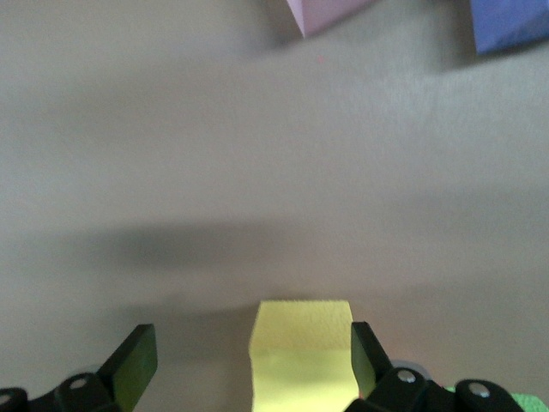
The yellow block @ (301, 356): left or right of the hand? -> right
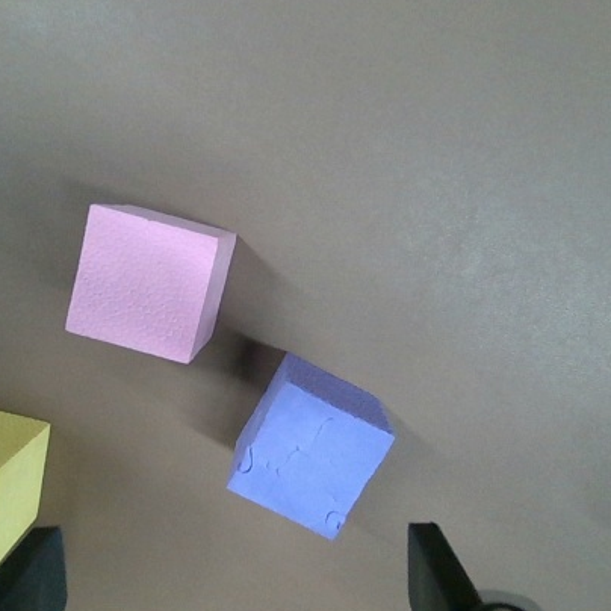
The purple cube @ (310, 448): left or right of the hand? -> right
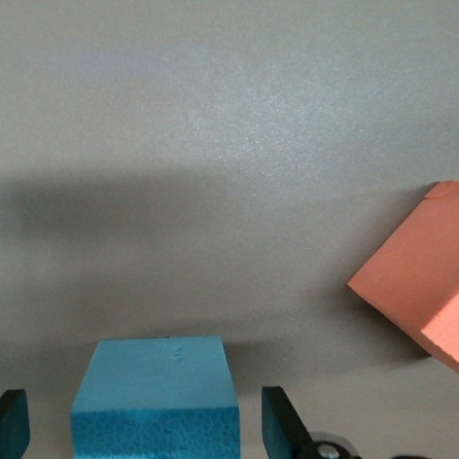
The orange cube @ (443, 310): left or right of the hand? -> right
